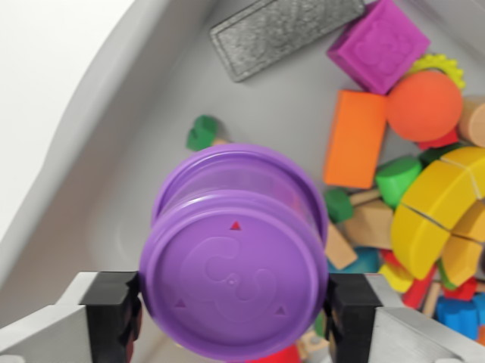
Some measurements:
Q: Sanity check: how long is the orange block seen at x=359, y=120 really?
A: 9.0 cm
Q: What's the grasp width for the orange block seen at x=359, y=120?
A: 4.8 cm
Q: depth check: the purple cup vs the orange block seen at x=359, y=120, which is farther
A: the orange block
